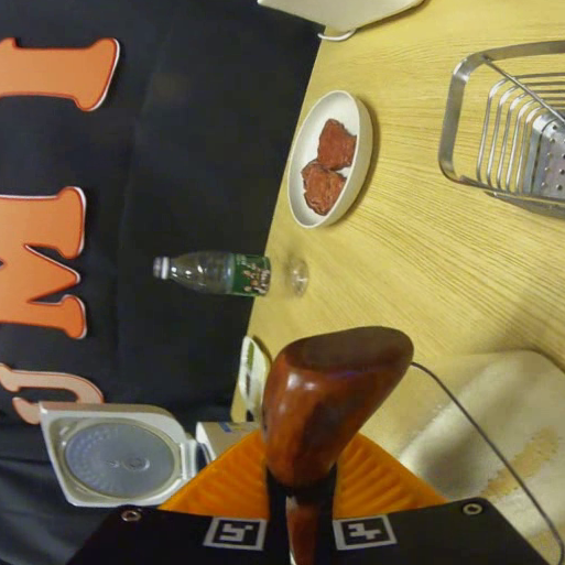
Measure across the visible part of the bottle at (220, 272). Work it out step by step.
True size ≈ 21.6 cm
Endpoints: (153, 268), (307, 278)
Apparent size = √((307 − 153)² + (278 − 268)²) = 154 px
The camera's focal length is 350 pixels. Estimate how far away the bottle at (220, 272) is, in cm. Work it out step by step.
Distance from the camera = focal length × true size / apparent size = 350 × 21.6 / 154 = 49.1 cm
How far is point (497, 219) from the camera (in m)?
0.23
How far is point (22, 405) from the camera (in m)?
0.66
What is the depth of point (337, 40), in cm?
47.6
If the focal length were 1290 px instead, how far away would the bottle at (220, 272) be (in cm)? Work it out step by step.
Distance from the camera = focal length × true size / apparent size = 1290 × 21.6 / 154 = 180.9 cm
